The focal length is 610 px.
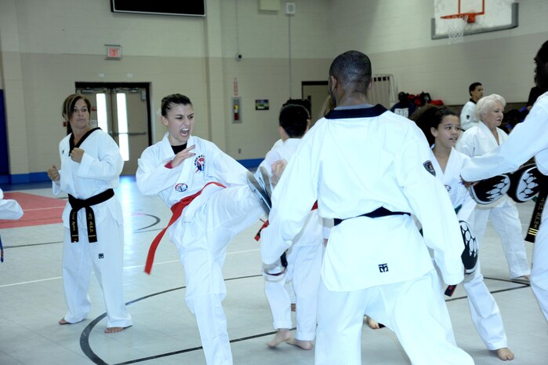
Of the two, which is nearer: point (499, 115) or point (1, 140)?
point (499, 115)

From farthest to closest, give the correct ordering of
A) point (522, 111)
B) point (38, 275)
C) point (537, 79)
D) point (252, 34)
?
point (252, 34)
point (522, 111)
point (38, 275)
point (537, 79)

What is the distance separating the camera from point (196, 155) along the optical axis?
367 cm

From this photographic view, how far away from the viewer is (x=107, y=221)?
446 centimetres

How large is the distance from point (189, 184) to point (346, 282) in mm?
1513

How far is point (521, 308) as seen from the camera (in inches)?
180

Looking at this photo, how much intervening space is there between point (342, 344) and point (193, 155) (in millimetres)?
1539

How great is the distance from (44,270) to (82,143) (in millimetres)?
2279

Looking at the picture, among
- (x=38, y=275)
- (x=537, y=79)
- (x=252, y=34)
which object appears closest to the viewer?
(x=537, y=79)

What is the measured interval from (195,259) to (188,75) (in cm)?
1371

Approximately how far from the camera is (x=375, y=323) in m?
4.29

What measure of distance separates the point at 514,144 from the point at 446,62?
12.6 m

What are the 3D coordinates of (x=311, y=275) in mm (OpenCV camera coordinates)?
(247, 611, 3998)

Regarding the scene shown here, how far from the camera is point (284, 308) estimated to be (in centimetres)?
397

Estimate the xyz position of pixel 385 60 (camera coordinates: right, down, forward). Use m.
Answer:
(3.00, -3.30, 16.45)

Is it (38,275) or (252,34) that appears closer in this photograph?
(38,275)

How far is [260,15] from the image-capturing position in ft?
56.3

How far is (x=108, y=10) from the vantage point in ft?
50.1

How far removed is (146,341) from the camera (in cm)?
414

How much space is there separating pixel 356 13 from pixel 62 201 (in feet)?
32.5

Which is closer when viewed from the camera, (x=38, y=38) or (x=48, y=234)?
(x=48, y=234)

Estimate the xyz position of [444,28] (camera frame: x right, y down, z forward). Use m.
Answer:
(4.07, -3.68, 14.61)

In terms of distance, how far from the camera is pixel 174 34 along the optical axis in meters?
16.2
